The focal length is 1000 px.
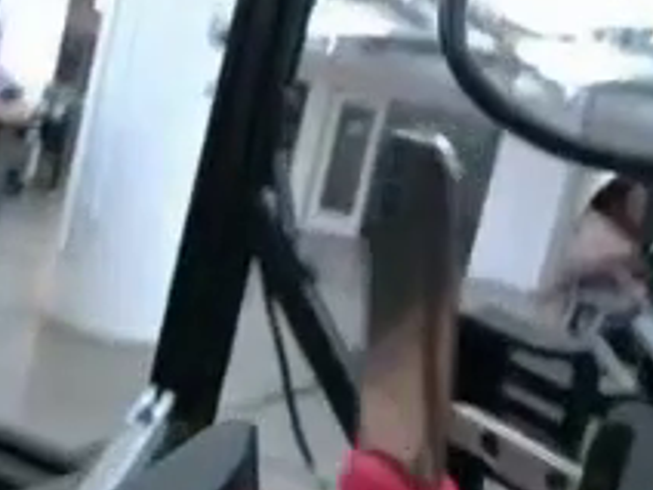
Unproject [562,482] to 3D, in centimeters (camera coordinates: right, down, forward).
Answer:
(5.3, 5.4, 22.1)

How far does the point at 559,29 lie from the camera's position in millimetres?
4946

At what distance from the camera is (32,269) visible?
4.68 meters

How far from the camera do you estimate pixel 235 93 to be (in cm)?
57.2

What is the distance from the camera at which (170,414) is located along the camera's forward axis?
58.3 centimetres

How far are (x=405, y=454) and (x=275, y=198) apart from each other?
1.454ft

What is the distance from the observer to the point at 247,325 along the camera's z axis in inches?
24.54

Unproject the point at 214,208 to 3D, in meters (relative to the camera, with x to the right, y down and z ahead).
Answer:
(-0.064, -0.021, 0.578)

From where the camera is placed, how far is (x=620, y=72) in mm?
4863

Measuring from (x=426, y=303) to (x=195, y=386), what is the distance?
0.48 meters

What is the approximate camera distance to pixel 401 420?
13.2 cm

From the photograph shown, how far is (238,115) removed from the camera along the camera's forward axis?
22.51 inches

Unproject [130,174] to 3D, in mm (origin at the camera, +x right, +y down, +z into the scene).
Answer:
(-795, -285, 4130)

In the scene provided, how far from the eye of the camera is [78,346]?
13.440 ft
